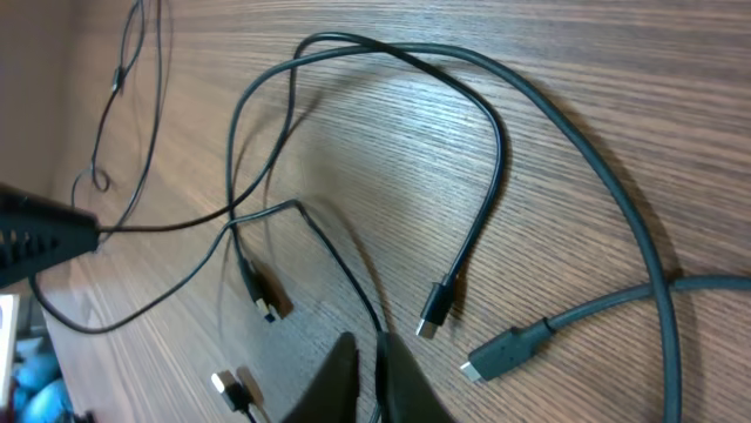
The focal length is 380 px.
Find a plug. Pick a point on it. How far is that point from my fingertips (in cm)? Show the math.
Where the fingertips would meet: pixel (371, 350), depth ~ 9.5 cm
Plug: pixel (512, 347), depth ~ 13.6 cm
Ahead = object depth - fingertip depth = 13.6 - 9.5 = 4.1 cm
Right of the fingertips ~ 5.0 cm
Down from the fingertips ~ 1.4 cm
Straight-line distance = sqrt(ahead**2 + right**2 + down**2) = sqrt(4.1**2 + 5.0**2 + 1.4**2) = 6.6 cm
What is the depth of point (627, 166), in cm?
12.0
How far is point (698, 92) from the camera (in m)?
0.109
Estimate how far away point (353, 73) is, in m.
0.199
